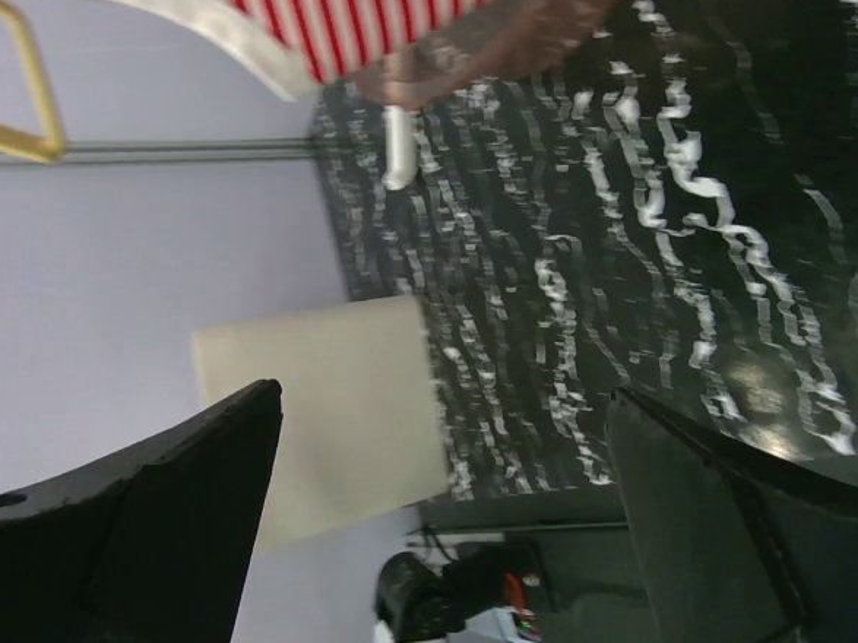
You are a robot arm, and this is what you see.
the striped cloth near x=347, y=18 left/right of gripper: Left.
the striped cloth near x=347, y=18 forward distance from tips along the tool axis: 13.7 cm.
